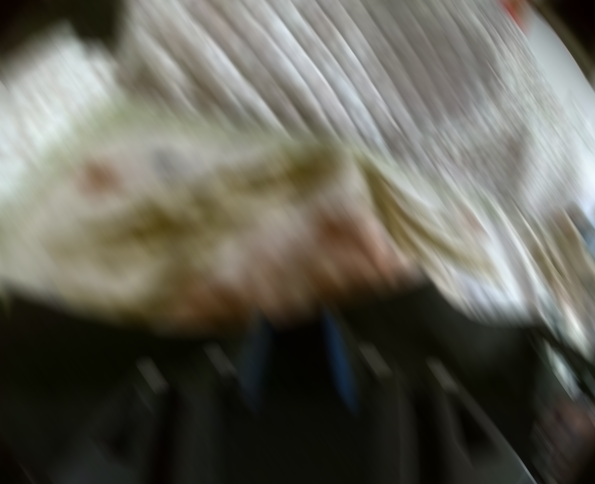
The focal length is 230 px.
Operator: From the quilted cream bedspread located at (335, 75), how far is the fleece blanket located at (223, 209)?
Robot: 27.2 centimetres.
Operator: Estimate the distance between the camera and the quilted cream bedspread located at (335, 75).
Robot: 25.7 centimetres.
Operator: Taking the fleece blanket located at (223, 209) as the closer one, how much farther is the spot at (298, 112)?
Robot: 12.2 centimetres.
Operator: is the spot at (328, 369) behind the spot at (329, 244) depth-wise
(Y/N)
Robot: N.
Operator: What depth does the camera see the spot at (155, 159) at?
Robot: 18.4 centimetres.
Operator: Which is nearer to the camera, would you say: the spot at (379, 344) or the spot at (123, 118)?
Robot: The spot at (379, 344).
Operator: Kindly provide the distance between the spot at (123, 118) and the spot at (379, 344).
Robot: 37.3 centimetres.
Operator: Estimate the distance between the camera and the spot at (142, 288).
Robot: 12.0 centimetres.
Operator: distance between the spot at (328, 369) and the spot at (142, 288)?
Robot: 12.1 centimetres.
